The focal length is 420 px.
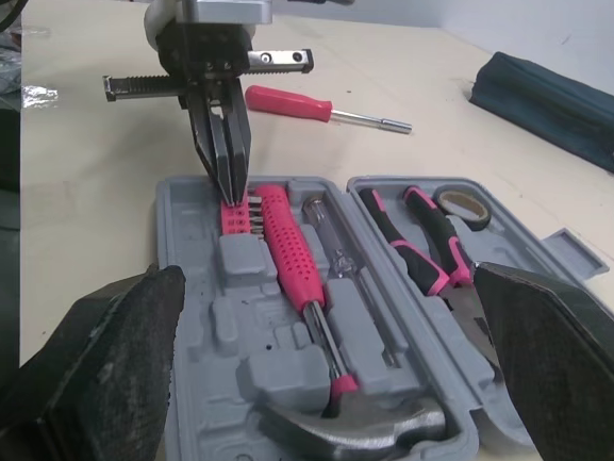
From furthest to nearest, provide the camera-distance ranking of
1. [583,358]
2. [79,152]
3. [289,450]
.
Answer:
[79,152], [289,450], [583,358]

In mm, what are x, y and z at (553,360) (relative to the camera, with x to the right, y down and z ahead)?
(42, 22, 69)

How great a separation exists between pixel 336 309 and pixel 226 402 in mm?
69

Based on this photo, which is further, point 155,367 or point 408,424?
point 408,424

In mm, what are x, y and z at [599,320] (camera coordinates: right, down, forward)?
(46, 14, 65)

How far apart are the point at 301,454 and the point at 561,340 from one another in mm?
115

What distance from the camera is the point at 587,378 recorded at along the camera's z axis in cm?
6.1

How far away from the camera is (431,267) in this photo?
23.5cm

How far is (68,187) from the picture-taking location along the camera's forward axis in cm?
25.0

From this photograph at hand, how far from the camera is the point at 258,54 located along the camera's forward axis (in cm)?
24.3

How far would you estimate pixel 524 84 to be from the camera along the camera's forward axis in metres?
0.519

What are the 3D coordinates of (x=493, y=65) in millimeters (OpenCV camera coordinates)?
(239, -212, 532)

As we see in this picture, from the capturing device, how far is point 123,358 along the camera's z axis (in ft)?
0.209

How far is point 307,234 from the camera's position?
24.8 cm

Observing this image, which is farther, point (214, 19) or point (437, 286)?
point (437, 286)

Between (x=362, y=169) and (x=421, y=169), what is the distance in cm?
6.1

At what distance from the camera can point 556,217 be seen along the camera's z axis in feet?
1.152

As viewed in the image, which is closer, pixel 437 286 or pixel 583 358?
pixel 583 358

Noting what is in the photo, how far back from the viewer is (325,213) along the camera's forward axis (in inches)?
10.41

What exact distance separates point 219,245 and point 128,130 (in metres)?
0.155

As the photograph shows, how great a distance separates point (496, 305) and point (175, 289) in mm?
73

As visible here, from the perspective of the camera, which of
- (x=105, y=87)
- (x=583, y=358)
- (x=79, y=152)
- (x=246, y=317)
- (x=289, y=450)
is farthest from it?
(x=79, y=152)
